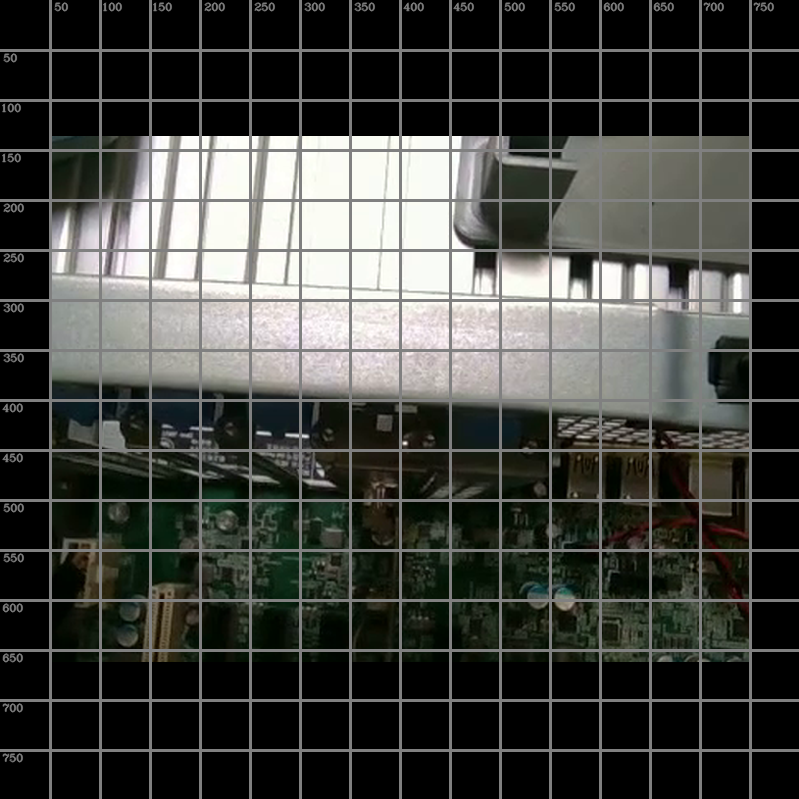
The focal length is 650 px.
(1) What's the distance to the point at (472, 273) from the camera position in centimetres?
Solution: 28.0 cm.
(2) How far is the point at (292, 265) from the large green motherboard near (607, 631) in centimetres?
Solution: 18.9 cm.
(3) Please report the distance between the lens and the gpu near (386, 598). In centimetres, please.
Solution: 22.0 cm.
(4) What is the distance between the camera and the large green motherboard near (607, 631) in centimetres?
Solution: 23.2 cm.
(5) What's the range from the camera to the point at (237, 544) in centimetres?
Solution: 23.4 cm.
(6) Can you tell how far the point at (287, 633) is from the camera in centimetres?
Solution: 22.7 cm.
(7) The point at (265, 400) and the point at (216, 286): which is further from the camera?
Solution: The point at (265, 400).
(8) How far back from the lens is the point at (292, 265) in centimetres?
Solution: 27.7 cm.
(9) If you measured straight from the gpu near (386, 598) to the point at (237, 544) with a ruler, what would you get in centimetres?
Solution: 5.9 cm.
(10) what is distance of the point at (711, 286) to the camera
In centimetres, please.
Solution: 28.3 cm.
